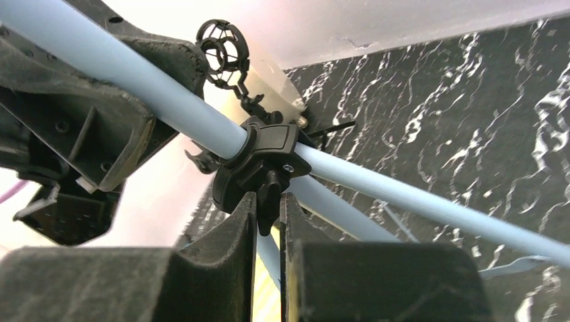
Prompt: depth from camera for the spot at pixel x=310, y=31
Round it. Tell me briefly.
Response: The camera is separated from the spot at pixel x=310, y=31 by 27 inches.

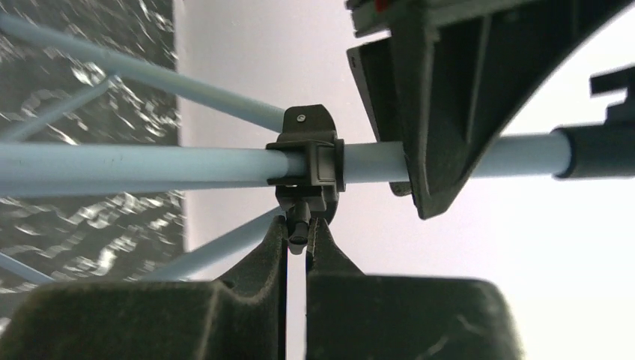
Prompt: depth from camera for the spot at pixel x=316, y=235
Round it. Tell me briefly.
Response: The camera is separated from the spot at pixel x=316, y=235 by 4 inches.

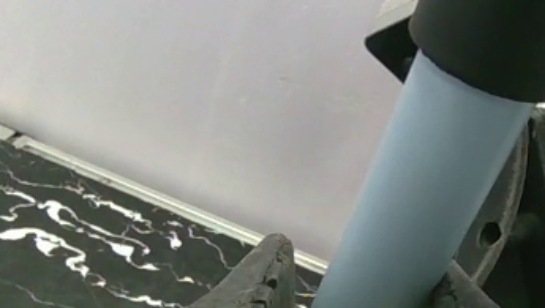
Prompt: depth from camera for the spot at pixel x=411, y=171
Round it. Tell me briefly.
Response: The camera is separated from the spot at pixel x=411, y=171 by 4 inches.

